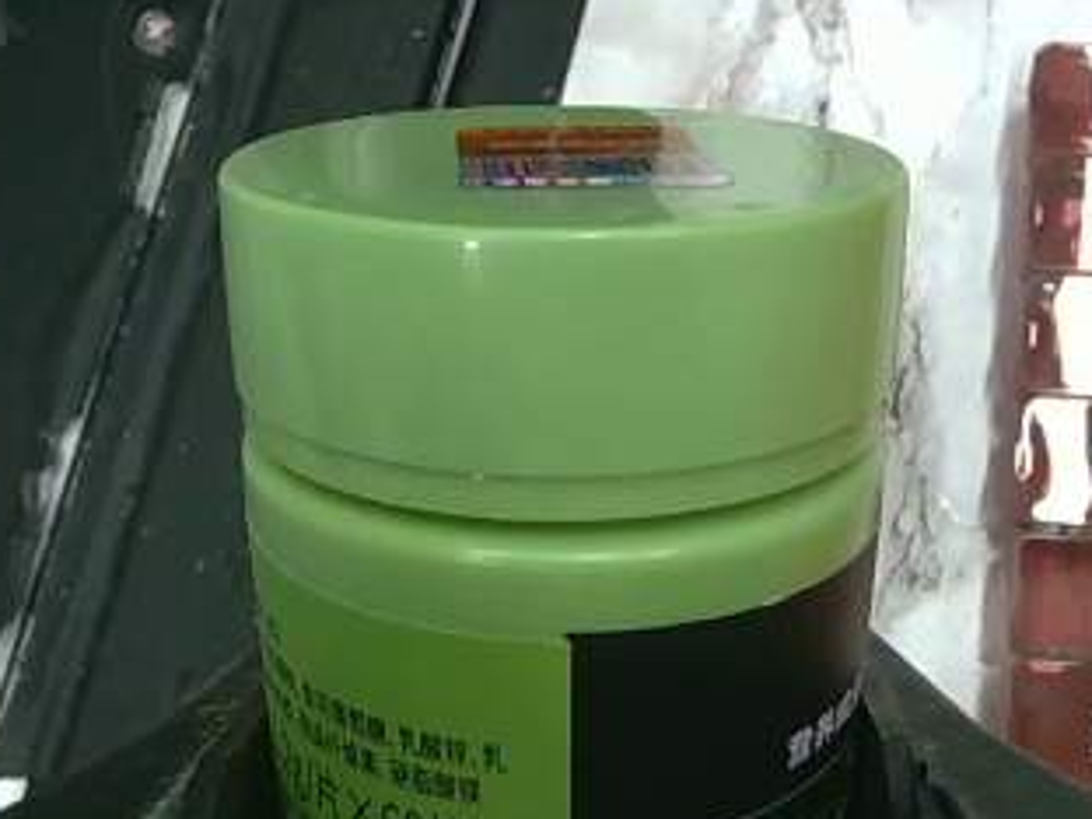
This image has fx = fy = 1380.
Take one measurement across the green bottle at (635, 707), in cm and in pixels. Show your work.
Real size ≈ 4.4 cm
Endpoints: (271, 707), (855, 707)
Size in pixels = 855 - 271 = 584 px
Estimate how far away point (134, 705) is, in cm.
33.6
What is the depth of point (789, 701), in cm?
9.6
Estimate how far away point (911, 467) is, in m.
0.325
